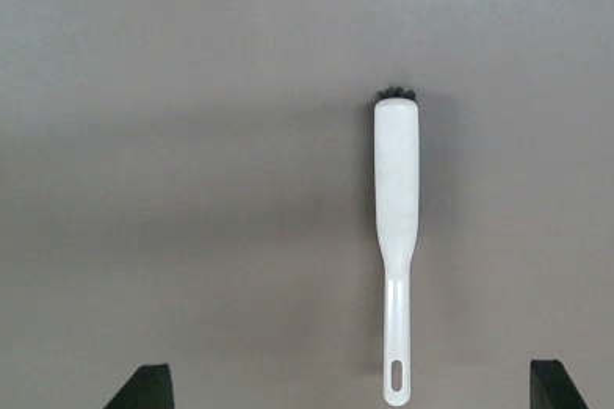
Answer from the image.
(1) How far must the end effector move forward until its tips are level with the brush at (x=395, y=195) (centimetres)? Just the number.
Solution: 37.6
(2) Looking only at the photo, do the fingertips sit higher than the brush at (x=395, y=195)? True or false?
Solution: false
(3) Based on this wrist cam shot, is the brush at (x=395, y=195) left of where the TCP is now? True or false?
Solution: false
